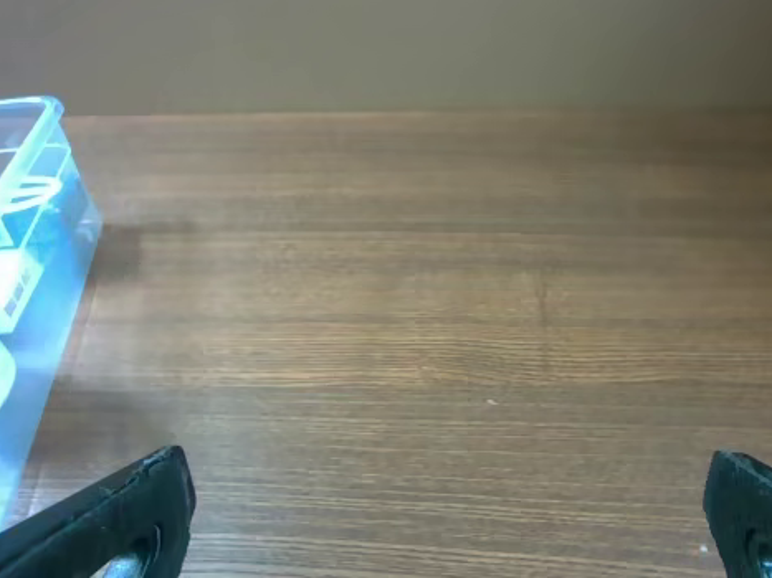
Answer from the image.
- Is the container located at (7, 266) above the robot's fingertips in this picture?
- yes
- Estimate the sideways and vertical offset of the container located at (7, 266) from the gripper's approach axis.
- 25.7 cm to the left, then 4.6 cm down
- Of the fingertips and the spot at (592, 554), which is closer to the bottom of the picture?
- the spot at (592, 554)
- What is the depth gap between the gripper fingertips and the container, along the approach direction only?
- 20.0 cm
